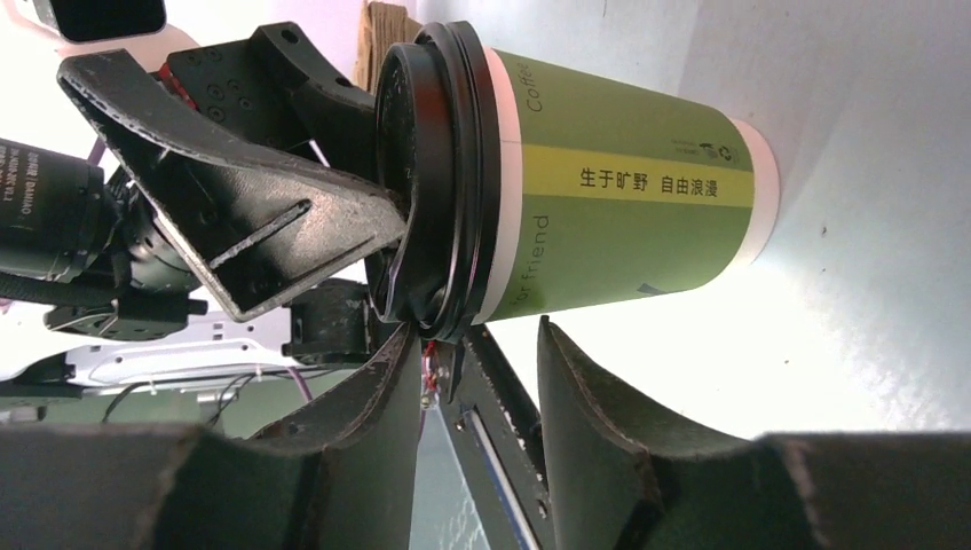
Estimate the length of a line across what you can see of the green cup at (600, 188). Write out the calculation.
Actual span: about 12.0 cm
Edges: (381, 177), (778, 198)
Span in pixels = sqrt((778 - 381)^2 + (198 - 177)^2) = 398 px
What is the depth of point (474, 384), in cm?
43.1
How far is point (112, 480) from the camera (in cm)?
3.1
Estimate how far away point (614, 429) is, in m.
0.073
